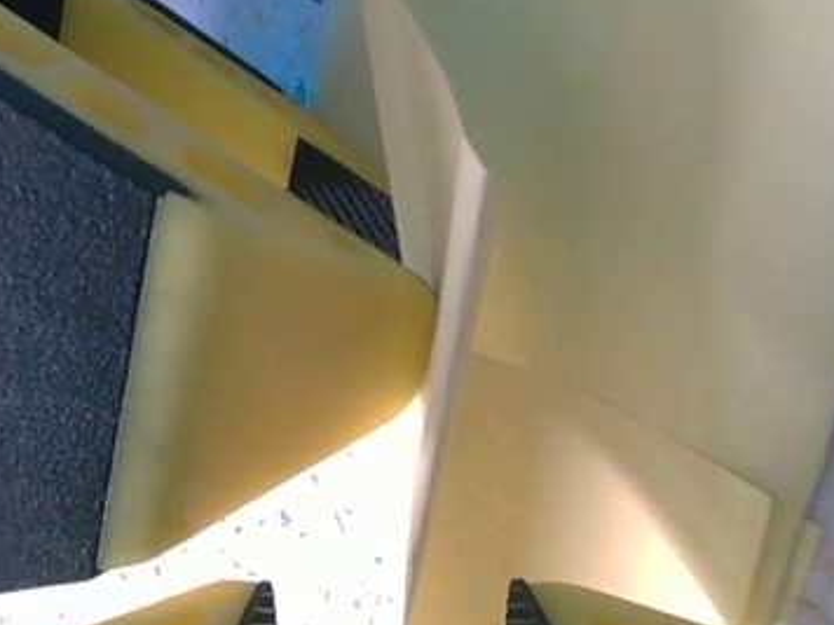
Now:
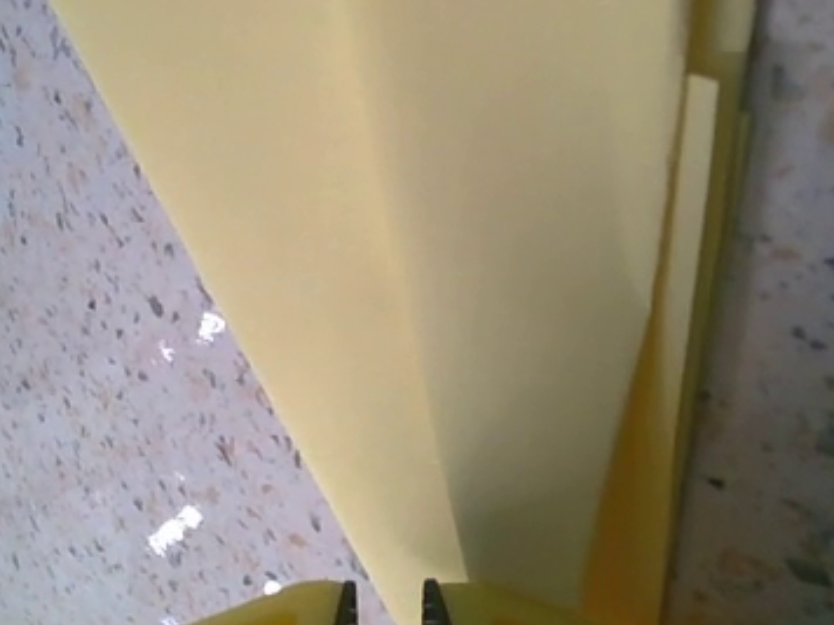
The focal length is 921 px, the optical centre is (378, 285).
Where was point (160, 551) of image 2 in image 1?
out of view
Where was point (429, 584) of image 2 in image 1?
on the gripper
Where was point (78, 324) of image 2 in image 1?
hidden
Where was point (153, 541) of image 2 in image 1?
out of view
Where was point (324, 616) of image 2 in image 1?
on the gripper
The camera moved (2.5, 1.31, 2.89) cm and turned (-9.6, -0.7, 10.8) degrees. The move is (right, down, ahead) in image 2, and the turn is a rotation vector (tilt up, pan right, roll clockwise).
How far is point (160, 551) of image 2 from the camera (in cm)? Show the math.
Match in image 1: out of view, so can't triangulate
Estimated depth ≈ 16.6 cm
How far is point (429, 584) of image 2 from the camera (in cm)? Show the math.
Match in image 1: it moves with the camera, so can't triangulate
Estimated depth ≈ 8.9 cm
